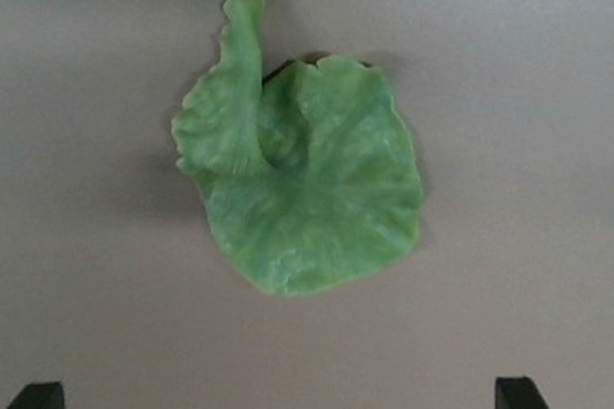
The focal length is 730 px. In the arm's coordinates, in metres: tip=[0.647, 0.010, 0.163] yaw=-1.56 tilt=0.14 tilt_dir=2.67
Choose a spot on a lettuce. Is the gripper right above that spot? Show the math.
Lettuce: at (304, 166)
Where the gripper would land: (325, 176)
Gap right in the picture ≈ -0.009 m
Gap up in the picture ≈ 0.005 m
Picture right, in the arm's axes = (cos(yaw), sin(yaw)) = (cos(-1.56), sin(-1.56)) = (0.011, -1.000)
Picture up, in the arm's axes = (-sin(yaw), cos(yaw)) = (1.000, 0.011)
Move = gap right × picture right + gap up × picture up = -0.009 × (0.011, -1.000) + 0.005 × (1.000, 0.011) = (0.005, 0.009) m
New position = tip + move = (0.647, 0.010) + (0.005, 0.009) = (0.652, 0.019) m
Length of the move = √(0.005² + 0.009²) = 0.010 m
Lined up (within 0.02 m)? 0.010 < 0.02, so yes
